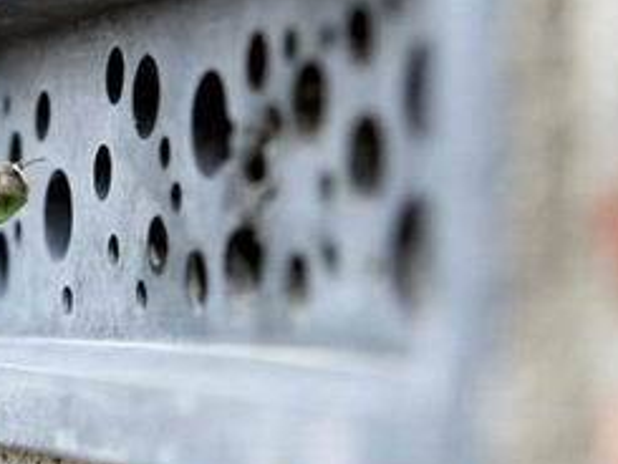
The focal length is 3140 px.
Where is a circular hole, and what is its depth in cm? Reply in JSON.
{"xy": [409, 253], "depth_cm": 29.9}
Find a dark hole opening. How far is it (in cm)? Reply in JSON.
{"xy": [210, 124], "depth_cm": 33.9}
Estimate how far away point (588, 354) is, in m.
0.276
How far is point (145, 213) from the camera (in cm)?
35.0
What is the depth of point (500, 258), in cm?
27.6
